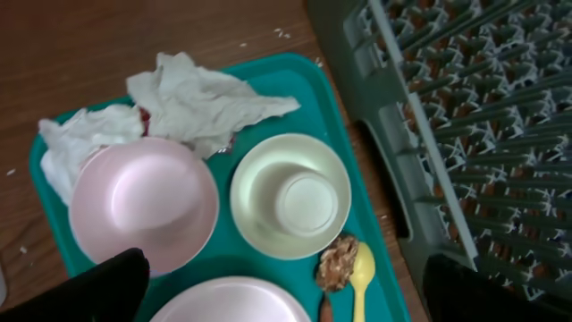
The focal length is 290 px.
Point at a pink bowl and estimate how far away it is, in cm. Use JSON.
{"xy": [143, 206], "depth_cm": 28.7}
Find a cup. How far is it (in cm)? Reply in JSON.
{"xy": [304, 201], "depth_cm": 23.8}
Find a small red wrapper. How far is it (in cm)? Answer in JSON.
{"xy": [143, 116], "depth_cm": 24.1}
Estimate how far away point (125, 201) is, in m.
0.282
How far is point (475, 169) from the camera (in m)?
0.348
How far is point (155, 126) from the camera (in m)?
0.247
